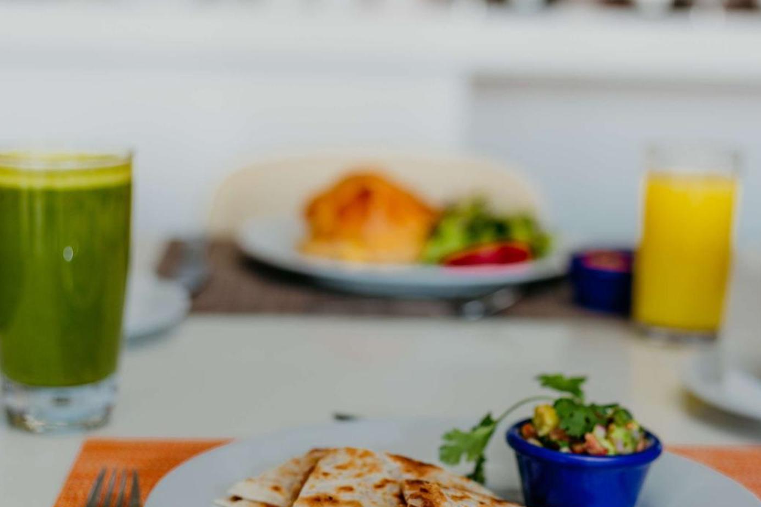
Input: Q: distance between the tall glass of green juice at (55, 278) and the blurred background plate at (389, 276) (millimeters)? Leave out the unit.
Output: 388
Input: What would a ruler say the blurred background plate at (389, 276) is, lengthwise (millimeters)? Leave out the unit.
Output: 239
